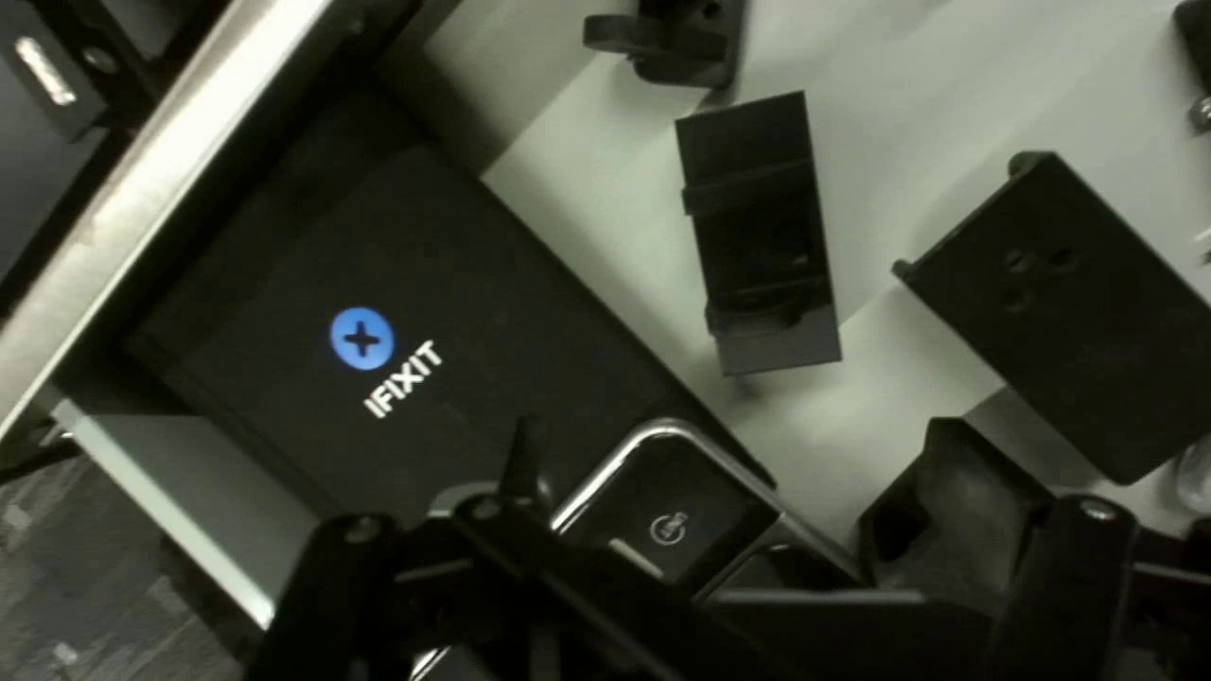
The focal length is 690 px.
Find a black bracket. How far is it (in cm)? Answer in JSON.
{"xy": [1069, 311], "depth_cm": 17.2}
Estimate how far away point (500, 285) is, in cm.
21.8
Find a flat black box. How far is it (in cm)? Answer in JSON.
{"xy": [406, 284], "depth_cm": 21.8}
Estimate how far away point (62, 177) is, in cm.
24.9
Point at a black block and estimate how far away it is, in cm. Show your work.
Pixel: (763, 236)
Edge pixels: (737, 106), (776, 370)
Apparent size = √((776 - 737)² + (370 - 106)²) = 267 px
Actual size ≈ 7.5 cm
Distance = focal length × actual size / apparent size = 690 × 7.5 / 267 = 19.4 cm
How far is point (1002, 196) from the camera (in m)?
0.168
